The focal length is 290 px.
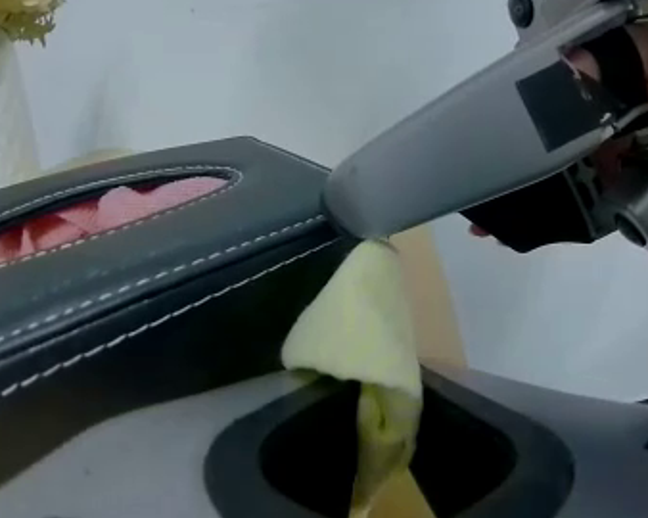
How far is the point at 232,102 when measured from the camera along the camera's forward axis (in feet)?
1.330

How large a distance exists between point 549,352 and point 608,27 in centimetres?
69.8

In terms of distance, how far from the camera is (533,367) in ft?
1.825

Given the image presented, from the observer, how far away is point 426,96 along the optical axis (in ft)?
1.130

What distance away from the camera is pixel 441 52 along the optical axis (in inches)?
12.17

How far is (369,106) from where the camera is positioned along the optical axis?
37.0 cm

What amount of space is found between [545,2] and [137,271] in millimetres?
169

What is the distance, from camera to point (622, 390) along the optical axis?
1.831ft

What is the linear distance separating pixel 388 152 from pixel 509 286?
487 mm

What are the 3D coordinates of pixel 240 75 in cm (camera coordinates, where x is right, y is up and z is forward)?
(-13.4, 26.8, 38.3)

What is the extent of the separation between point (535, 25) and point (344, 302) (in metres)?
0.135

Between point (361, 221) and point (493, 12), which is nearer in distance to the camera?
point (361, 221)

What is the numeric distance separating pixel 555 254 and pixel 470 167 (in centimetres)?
47.6

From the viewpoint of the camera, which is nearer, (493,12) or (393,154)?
(393,154)

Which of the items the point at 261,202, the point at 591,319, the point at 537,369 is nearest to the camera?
the point at 261,202

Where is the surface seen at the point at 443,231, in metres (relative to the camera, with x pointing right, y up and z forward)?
(0.184, 0.041, 0.420)

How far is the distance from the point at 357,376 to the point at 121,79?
0.610 metres

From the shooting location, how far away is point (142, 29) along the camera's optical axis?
369mm

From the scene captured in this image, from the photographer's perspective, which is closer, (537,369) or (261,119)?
(261,119)

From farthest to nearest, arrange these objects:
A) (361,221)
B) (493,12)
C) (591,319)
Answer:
(591,319)
(493,12)
(361,221)

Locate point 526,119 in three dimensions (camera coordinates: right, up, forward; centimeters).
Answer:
(4.5, 3.1, 5.0)

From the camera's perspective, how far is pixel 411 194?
0.071 metres

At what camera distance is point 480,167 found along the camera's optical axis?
0.196 feet
